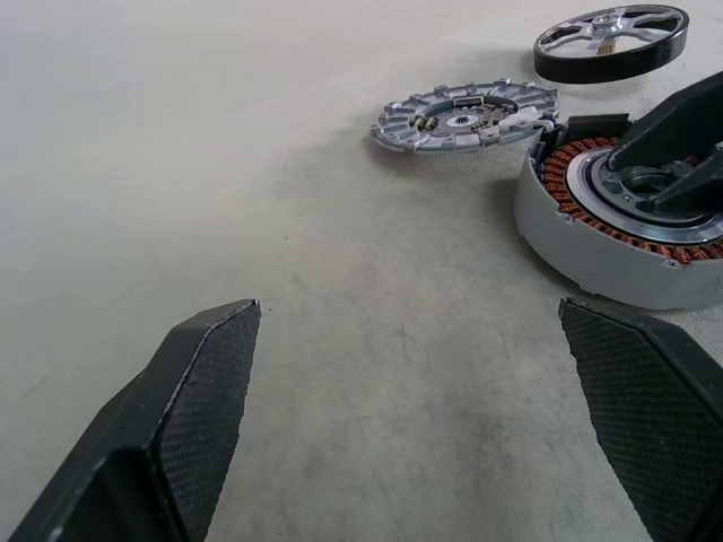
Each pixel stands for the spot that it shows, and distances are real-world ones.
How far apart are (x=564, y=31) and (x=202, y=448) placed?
276 mm

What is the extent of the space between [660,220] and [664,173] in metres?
0.026

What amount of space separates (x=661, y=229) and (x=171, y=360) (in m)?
0.133

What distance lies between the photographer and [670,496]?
0.214 ft

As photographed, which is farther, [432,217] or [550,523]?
[432,217]

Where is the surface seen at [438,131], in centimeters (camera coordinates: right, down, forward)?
(3.2, -5.9, 18.4)

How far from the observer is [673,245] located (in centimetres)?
12.5

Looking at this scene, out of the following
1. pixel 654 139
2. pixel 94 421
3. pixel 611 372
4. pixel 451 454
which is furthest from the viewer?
pixel 654 139

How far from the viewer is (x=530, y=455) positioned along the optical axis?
0.104 meters

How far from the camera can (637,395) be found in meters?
0.073

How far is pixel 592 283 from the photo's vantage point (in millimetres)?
129

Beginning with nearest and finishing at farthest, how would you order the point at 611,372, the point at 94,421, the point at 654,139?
the point at 94,421 → the point at 611,372 → the point at 654,139

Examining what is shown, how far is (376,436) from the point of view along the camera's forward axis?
109mm

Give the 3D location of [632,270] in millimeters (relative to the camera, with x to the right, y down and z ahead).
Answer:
(73, -1, 119)

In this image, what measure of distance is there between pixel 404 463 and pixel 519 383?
3.7cm

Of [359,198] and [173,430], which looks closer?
[173,430]

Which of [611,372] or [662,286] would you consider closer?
[611,372]

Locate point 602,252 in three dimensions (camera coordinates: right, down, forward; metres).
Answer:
(0.066, -0.006, 0.121)

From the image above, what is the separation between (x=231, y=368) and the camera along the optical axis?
0.087 metres

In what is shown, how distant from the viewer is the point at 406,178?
0.182 meters

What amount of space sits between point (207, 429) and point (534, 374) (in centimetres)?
8.6

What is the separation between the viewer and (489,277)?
5.64 inches
